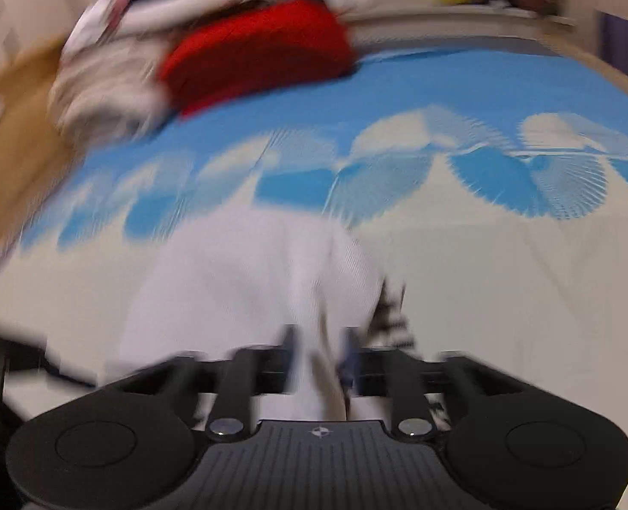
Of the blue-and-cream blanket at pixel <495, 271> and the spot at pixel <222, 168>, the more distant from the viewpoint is the spot at pixel <222, 168>.
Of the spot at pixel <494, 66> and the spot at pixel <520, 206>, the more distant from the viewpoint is the spot at pixel <494, 66>.
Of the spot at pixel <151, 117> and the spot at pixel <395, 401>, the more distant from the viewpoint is the spot at pixel <151, 117>.
